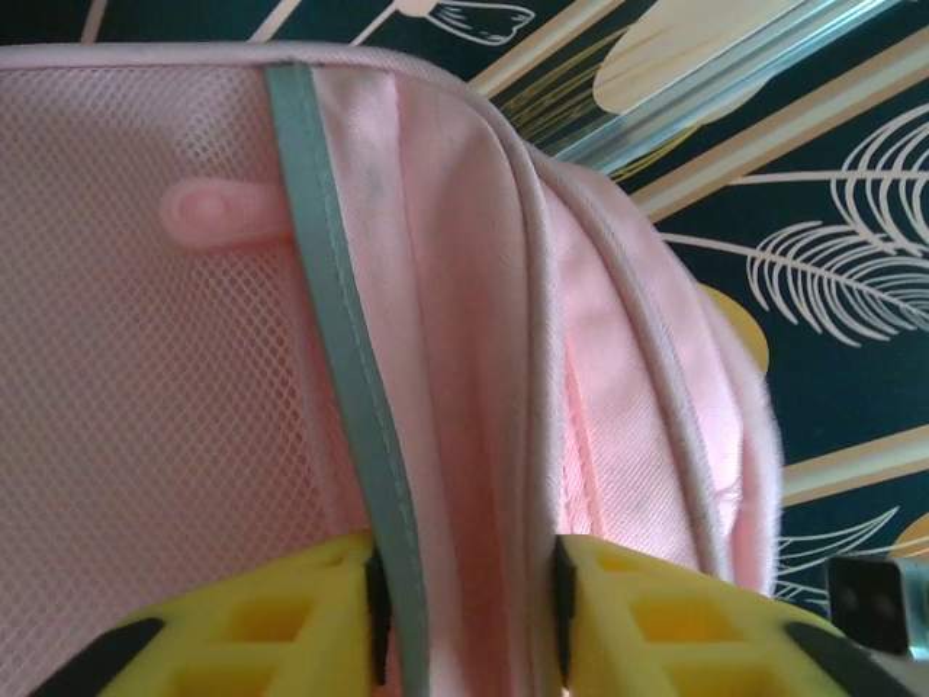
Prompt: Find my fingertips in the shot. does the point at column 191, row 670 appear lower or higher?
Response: lower

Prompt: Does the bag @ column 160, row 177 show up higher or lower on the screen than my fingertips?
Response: higher

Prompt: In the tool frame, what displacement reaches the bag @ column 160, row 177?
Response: 5.8 centimetres left / 5.4 centimetres up / 4.1 centimetres forward

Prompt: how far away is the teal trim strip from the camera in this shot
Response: about 9.7 centimetres

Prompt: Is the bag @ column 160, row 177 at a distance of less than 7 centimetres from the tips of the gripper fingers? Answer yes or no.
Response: no

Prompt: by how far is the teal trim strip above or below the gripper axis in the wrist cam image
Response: 5.1 centimetres up

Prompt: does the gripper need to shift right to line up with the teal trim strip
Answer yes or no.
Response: no

